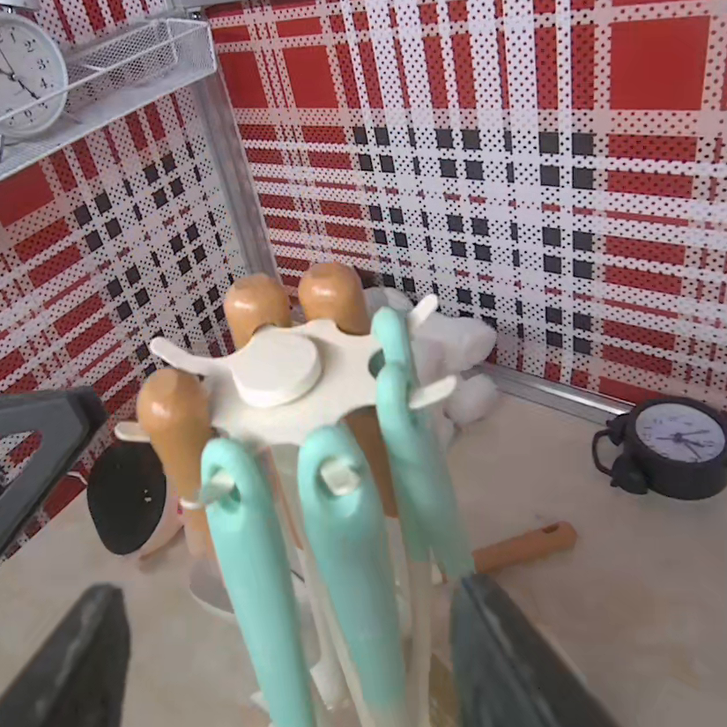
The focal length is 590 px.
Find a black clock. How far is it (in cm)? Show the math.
Pixel: (673, 436)
Endpoints: (661, 493), (671, 397)
Size in the image = √((671 - 661)² + (493 - 397)²) = 97 px
Actual size ≈ 9.0 cm
Depth = focal length · actual size / size in the image = 590 · 9.0 / 97 = 54.7 cm
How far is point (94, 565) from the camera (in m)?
0.647
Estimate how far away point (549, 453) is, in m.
0.619
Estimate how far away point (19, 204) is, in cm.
66.9
